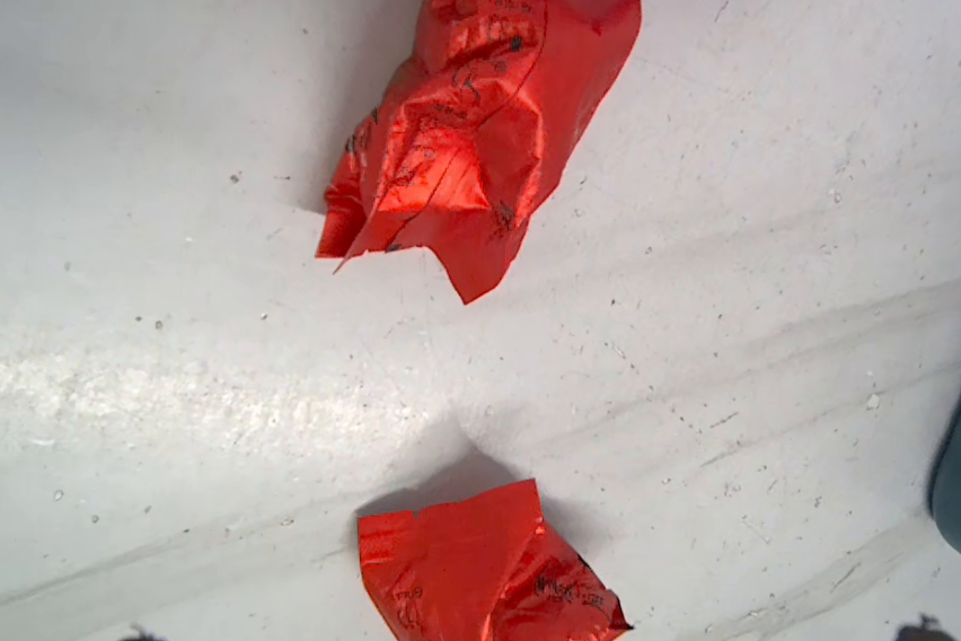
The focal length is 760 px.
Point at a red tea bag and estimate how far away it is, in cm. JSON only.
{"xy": [497, 608], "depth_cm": 21.9}
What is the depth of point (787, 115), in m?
0.257
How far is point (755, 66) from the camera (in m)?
0.243
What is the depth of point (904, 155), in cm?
29.4
